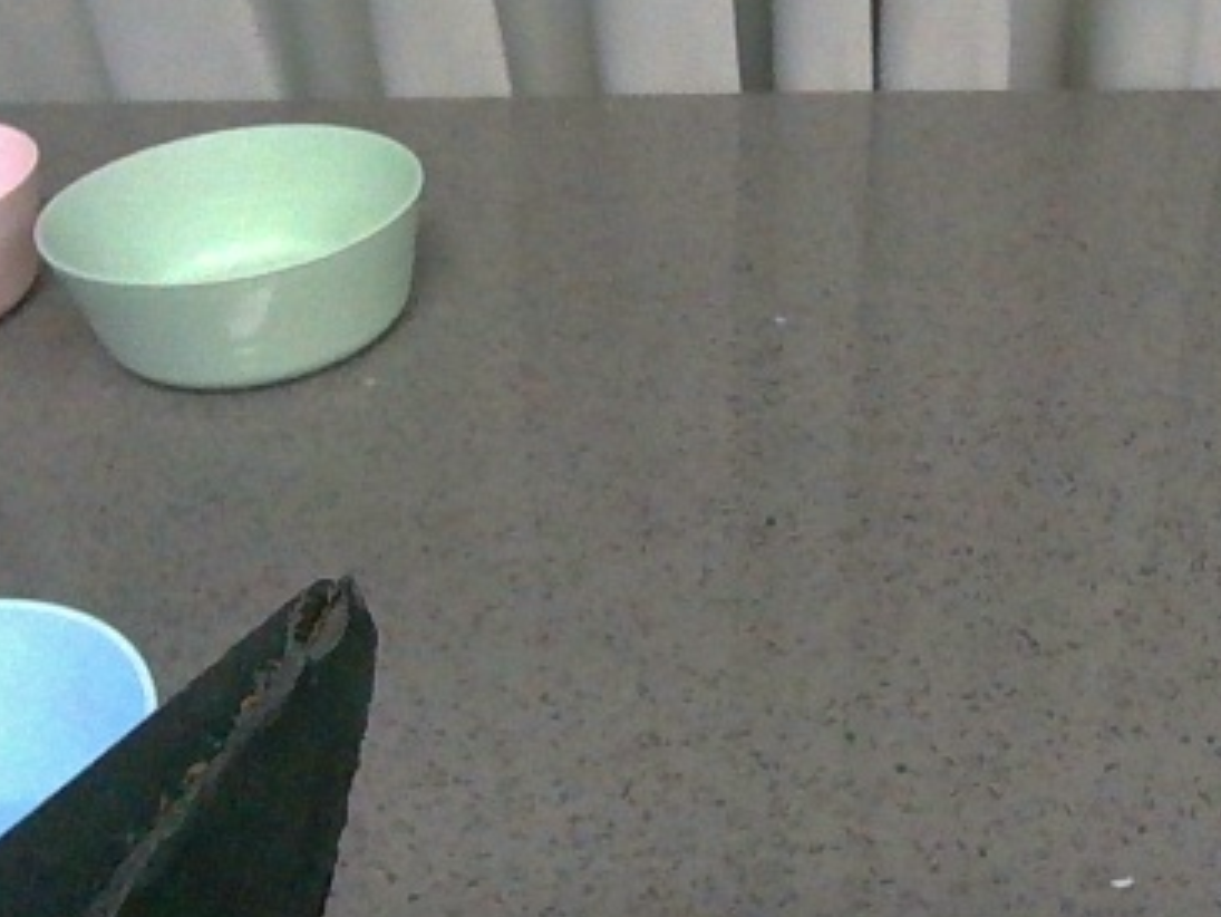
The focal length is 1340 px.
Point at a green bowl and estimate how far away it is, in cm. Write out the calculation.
Position in the image: (178, 299)
Endpoints: (72, 289), (415, 226)
Size in the image = √((415 − 72)² + (289 − 226)²) = 349 px
Physical size ≈ 10.0 cm
Distance from the camera = focal length × physical size ÷ size in the image = 1340 × 10.0 ÷ 349 = 38.4 cm
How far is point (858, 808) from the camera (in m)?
0.275
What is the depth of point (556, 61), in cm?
66.7
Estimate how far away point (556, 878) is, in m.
0.262
